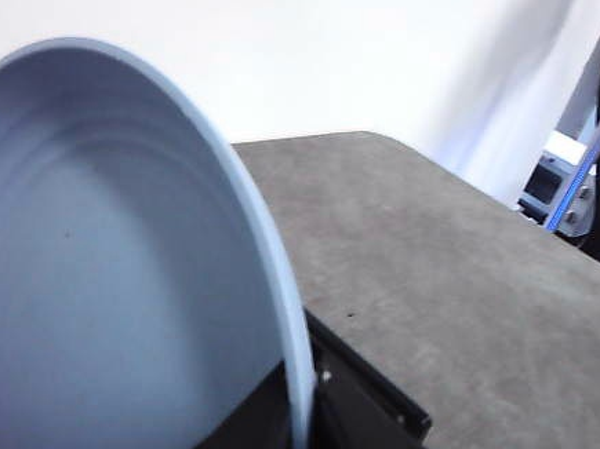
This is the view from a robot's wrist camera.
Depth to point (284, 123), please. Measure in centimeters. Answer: 79.8 centimeters
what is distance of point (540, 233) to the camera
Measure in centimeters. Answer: 75.1 centimeters
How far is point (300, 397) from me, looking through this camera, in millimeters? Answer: 107 millimeters
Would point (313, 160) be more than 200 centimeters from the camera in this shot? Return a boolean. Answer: False
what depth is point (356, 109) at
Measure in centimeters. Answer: 88.5 centimeters
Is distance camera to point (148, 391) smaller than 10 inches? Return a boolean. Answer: True
